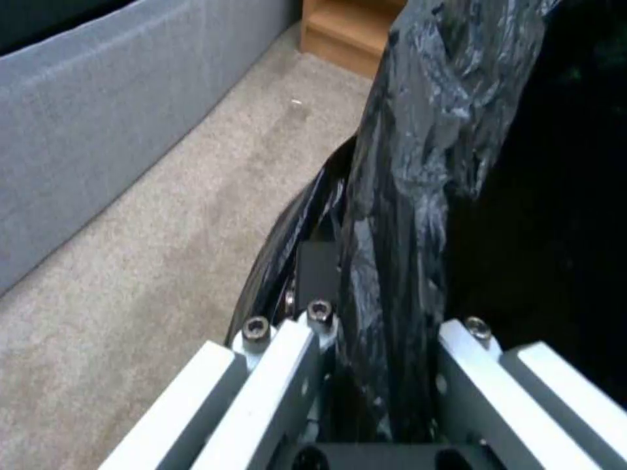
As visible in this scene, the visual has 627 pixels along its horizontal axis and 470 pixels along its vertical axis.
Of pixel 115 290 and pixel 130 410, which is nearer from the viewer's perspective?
pixel 130 410

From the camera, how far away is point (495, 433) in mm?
66

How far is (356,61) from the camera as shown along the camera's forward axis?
830 millimetres

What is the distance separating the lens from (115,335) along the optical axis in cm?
38.1

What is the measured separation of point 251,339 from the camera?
0.091 meters

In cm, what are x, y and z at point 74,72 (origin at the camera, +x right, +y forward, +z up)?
(-28.7, 38.1, 14.6)

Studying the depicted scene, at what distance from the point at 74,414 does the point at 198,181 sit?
1.002 ft

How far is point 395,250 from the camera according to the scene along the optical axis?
3.39 inches

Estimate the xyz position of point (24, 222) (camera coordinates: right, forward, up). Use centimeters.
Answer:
(-34.5, 37.8, 1.1)

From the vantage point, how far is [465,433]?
77 mm

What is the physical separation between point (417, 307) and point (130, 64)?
499 mm

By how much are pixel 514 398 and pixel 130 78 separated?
0.525m

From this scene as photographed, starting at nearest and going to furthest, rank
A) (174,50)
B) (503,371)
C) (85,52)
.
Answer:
(503,371), (85,52), (174,50)

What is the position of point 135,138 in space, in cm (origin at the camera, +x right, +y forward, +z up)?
(-27.3, 49.0, 11.1)

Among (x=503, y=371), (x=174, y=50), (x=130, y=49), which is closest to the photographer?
(x=503, y=371)

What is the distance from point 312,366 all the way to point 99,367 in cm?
37.3

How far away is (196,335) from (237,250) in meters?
0.116

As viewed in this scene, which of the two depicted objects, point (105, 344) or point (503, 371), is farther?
point (105, 344)

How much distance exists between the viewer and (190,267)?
1.478 feet

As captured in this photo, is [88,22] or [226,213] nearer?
[88,22]

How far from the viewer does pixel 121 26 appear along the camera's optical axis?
0.425 m

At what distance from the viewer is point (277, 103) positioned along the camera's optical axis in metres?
0.712
